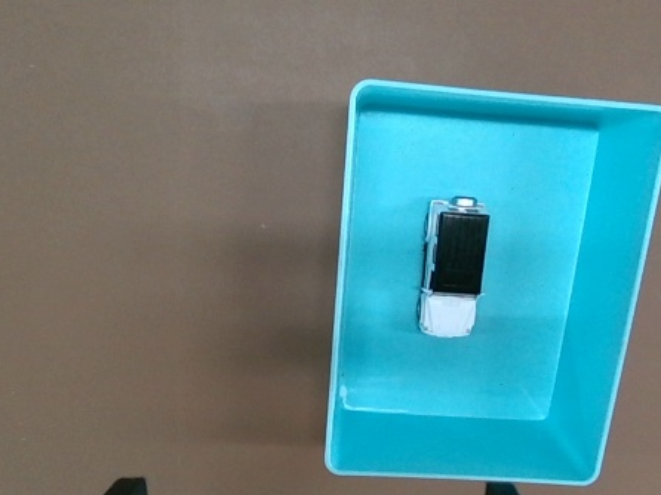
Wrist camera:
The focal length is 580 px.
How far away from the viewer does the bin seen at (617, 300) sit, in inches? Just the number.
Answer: 18
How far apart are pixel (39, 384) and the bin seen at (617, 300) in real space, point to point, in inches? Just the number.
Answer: 21
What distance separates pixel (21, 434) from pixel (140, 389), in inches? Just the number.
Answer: 5
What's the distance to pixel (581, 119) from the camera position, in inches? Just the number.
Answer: 20
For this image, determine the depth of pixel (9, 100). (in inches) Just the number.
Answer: 21
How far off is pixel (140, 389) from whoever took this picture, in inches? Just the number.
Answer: 22
